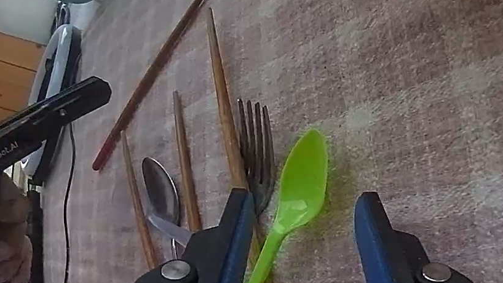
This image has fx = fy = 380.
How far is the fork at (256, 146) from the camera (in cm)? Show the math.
Physical size ≈ 5.1 cm
Opposite edges: (250, 101), (265, 209)
Apparent size = √((265 − 250)² + (209 − 101)²) = 109 px
Depth = focal length × physical size ÷ apparent size = 380 × 5.1 ÷ 109 = 17.8 cm
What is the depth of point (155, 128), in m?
0.260
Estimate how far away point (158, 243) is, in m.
0.227
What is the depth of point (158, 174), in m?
0.229
